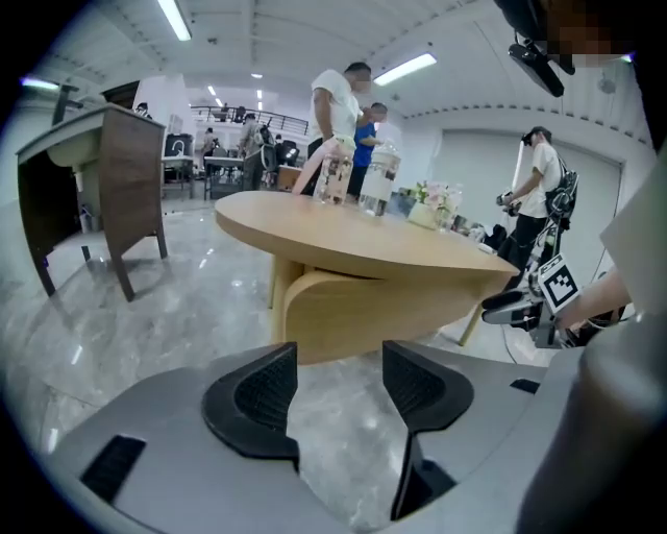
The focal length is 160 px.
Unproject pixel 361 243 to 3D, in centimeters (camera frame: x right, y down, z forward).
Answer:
(2.0, -1.9, 13.0)

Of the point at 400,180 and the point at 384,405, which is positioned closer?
the point at 384,405

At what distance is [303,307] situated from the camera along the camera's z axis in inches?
4.28

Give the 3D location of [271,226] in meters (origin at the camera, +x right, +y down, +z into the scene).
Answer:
(-0.052, -0.031, 0.119)

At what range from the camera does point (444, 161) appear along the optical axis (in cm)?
259.0

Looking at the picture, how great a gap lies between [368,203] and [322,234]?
0.29m

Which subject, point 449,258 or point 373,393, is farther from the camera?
point 373,393

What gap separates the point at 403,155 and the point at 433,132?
89.9 centimetres

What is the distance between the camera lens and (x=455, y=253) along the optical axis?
21.5 centimetres

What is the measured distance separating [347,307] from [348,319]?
1.6 centimetres

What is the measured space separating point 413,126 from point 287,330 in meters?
4.85

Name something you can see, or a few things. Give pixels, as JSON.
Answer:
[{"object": "dark desk", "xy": [105, 177]}]

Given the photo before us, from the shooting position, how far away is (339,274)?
0.11 m

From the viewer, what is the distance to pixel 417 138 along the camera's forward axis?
2905mm

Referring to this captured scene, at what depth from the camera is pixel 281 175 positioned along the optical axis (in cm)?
268.6

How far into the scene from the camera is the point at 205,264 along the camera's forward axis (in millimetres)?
750

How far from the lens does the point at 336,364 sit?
1.533 feet

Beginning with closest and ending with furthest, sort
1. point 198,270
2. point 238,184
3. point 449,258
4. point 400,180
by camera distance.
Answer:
point 449,258 < point 198,270 < point 238,184 < point 400,180
